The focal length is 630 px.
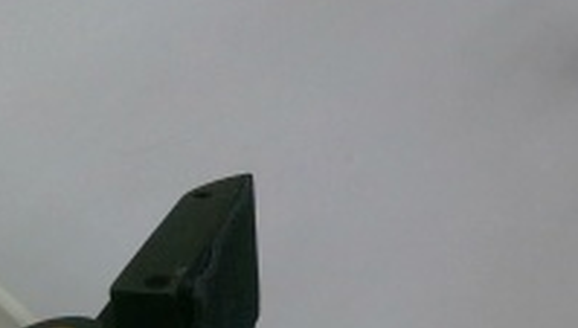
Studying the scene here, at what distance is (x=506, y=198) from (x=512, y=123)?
5.7 cm

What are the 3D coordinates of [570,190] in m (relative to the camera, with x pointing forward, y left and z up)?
(0.309, -0.145, -0.013)

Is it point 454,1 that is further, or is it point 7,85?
point 454,1

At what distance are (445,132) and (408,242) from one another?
0.079m

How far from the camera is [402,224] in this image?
0.931ft

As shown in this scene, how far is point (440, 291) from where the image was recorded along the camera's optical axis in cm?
26.1

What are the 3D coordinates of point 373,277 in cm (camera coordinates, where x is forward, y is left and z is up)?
(26.3, -3.6, -4.8)

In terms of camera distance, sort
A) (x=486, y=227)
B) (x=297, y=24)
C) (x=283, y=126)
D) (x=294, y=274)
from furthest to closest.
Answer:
(x=297, y=24)
(x=283, y=126)
(x=486, y=227)
(x=294, y=274)

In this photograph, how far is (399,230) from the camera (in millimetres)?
281

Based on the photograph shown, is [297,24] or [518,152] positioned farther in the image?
[297,24]

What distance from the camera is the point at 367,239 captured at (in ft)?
0.908

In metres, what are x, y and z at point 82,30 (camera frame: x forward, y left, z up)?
(0.356, 0.107, 0.070)

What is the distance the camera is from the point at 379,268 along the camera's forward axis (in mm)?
266

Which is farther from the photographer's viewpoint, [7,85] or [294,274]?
[7,85]

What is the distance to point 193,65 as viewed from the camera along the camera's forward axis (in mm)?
344

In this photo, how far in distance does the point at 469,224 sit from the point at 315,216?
0.073 metres

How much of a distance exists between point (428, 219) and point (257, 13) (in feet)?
0.553

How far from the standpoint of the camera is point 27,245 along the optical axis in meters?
0.261

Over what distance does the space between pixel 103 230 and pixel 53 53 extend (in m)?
0.118

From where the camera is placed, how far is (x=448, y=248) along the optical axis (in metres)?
0.277

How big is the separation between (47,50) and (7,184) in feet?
0.292

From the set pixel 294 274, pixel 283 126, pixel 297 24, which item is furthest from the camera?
pixel 297 24

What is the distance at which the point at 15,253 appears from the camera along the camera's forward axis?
0.258 m
